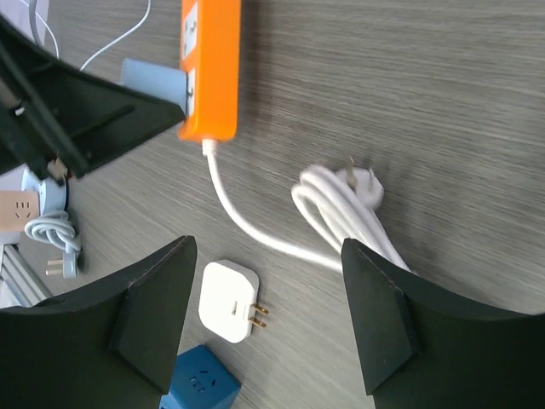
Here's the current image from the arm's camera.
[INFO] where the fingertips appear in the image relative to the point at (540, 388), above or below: above
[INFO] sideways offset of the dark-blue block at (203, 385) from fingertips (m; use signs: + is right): -0.059
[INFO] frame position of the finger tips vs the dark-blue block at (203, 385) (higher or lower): higher
